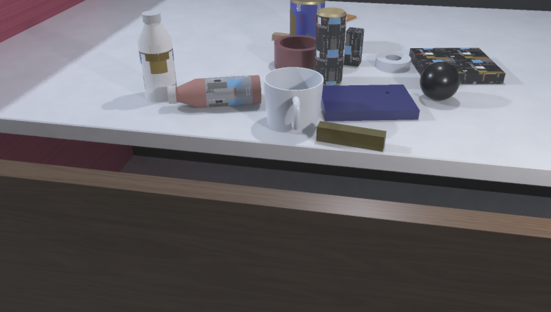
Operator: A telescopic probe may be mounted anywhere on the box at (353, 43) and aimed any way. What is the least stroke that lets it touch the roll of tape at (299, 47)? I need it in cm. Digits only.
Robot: 4.4
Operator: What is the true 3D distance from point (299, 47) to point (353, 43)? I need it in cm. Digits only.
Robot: 11.6
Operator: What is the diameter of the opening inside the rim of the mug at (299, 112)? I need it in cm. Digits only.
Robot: 8.9
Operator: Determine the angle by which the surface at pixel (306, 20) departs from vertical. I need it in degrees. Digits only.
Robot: 0
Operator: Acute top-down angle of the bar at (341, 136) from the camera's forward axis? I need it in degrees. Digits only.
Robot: 71
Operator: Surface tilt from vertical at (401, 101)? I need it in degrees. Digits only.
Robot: 90
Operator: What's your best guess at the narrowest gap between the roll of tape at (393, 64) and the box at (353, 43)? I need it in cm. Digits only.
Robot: 3.0
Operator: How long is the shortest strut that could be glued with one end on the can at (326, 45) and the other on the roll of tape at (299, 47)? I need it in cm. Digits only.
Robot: 2.4
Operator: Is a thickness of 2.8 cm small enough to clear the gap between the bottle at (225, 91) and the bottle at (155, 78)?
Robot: No
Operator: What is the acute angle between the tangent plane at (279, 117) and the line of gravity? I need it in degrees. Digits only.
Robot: 5
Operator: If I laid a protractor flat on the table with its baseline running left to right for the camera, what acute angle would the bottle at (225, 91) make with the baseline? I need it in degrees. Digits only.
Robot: 8
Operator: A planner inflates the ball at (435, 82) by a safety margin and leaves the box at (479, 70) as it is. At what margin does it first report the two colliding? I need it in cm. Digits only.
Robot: 3.2
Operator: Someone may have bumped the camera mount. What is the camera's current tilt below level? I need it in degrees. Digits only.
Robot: 31
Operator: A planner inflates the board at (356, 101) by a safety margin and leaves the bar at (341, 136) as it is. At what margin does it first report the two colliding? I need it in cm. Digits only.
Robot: 4.7
